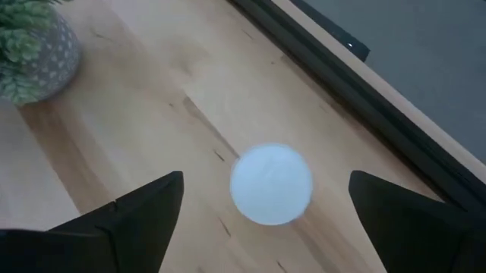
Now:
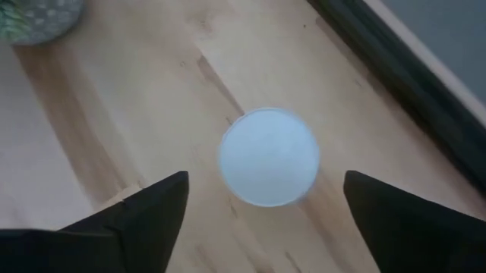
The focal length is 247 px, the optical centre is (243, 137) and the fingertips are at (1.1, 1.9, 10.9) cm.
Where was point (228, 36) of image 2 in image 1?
[209, 77]
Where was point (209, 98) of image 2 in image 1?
[197, 134]
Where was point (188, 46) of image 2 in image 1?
[174, 89]
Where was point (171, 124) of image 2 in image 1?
[165, 160]
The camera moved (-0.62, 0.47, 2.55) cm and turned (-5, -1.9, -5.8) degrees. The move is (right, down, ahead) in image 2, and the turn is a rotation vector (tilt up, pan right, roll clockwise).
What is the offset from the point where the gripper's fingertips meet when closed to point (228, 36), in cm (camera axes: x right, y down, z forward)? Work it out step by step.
Match in image 1: (209, 77)
Lens distortion: small, but the shift is too small to rely on once the turn is undone
Depth by eye ≈ 20.2 cm
Right of the camera = (x − centre x) × depth ÷ focal length = (228 − 243) × 20.2 ÷ 247 = -1.2 cm
Down from the camera = (y − centre y) × depth ÷ focal length = (36 − 137) × 20.2 ÷ 247 = -8.3 cm
From the fingertips = (right, down, depth) − fingertips = (-1.2, -8.3, 20.2) − (1.1, 1.9, 10.9) = (-2.3, -10.2, 9.3) cm
Between the fingers? no
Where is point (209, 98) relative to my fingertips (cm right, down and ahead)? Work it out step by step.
Match in image 1: (197, 134)
Lens distortion: small
Without the rotation = (197, 134) rotated by (5, 1.9, 5.8) degrees = (207, 108)
Disparity in y = 108 − 98 = 10 px
Pixels from centre = 108 − 137 = -29 px
Depth = (focal length × move down − pixels from centre × move ahead) ÷ disparity = (247 × 0.47 − (-29) × 2.55) ÷ 10 = (116.09 − (-73.95)) ÷ 10 = 190.04 ÷ 10 = 19.0 cm
Right of the camera = (x − centre x) × depth ÷ focal length = (209 − 243) × 19.0 ÷ 247 = -2.6 cm
Down from the camera = (y − centre y) × depth ÷ focal length = (98 − 137) × 19.0 ÷ 247 = -3.0 cm
From the fingertips = (right, down, depth) − fingertips = (-2.6, -3.0, 19.0) − (1.1, 1.9, 10.9) = (-3.7, -4.9, 8.1) cm
Between the fingers? no
